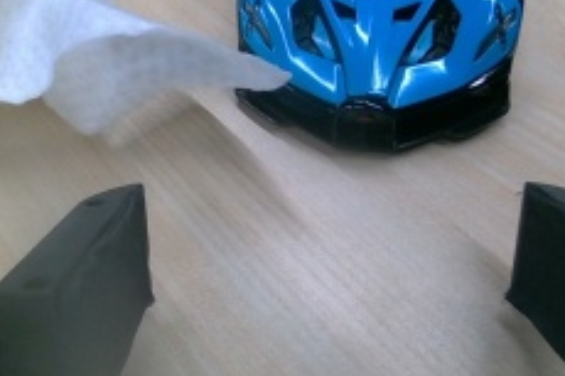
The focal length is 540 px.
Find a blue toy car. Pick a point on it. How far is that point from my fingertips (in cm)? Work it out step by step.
Where the fingertips would meet: pixel (326, 214), depth ≈ 11.2 cm
Blue toy car: pixel (386, 1), depth ≈ 12.2 cm
Forward = object depth - fingertip depth = 12.2 - 11.2 = 1.0 cm
Right of the fingertips ≈ 1.5 cm
Down from the fingertips ≈ -4.8 cm
Total distance = √(forward² + right² + down²) = √(1.0² + 1.5² + (-4.8)²) = 5.1 cm
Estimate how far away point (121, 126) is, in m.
0.138
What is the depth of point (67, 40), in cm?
11.5
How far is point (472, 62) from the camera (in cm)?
11.5
